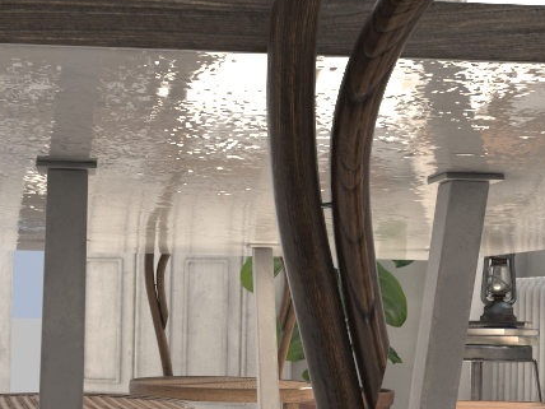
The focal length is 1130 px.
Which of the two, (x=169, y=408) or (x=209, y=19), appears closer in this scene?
(x=209, y=19)

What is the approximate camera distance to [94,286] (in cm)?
503

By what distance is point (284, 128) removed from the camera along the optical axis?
1.84ft

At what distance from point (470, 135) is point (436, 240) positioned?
274 mm

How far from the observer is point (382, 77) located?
56 centimetres

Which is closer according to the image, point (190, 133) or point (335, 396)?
point (335, 396)

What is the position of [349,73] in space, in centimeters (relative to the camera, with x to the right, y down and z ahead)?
(4, -6, 56)

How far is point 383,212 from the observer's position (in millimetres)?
1493

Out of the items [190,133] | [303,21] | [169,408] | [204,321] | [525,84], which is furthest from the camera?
[204,321]

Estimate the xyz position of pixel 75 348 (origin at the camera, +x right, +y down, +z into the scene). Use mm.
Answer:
(-166, 121, 940)

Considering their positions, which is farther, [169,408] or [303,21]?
[169,408]

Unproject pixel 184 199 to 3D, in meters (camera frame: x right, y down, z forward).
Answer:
(-0.11, -0.01, 1.35)

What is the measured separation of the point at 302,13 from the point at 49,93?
0.20 metres

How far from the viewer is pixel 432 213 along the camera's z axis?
4.93 feet

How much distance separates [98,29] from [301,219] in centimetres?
14

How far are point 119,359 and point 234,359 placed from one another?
1.75 ft

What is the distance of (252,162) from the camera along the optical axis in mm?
1004

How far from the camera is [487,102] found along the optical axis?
2.34 ft

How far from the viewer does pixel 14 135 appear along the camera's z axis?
0.86 metres

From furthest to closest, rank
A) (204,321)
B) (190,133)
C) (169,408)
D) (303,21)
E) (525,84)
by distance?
(204,321), (169,408), (190,133), (525,84), (303,21)

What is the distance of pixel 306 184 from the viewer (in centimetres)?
57

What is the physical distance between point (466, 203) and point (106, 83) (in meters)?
0.51

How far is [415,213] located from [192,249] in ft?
3.50
